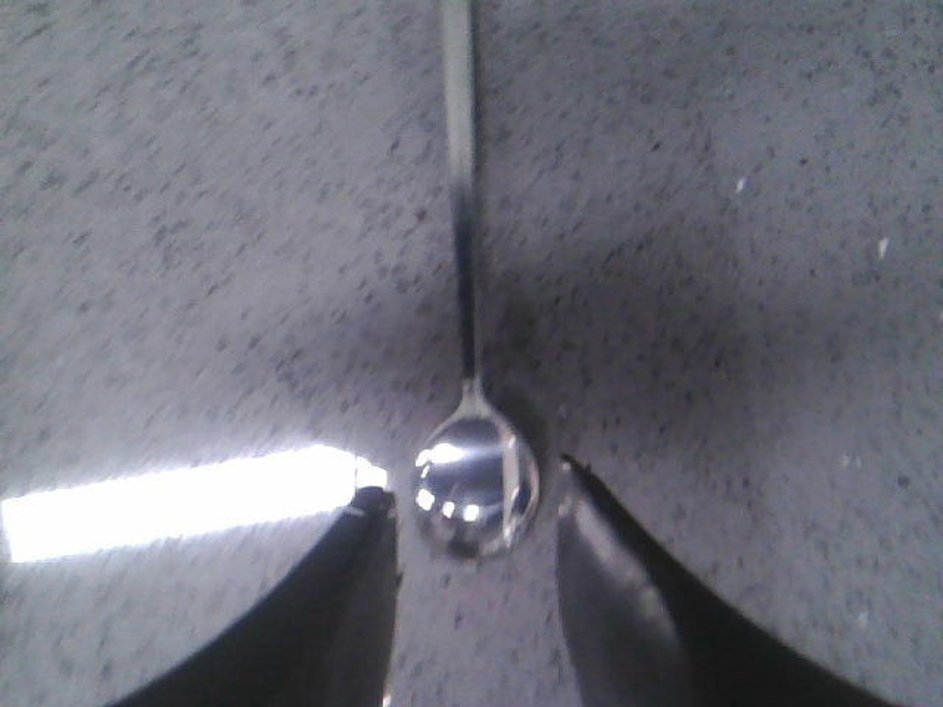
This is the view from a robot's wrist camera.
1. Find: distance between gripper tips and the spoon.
9.7 centimeters
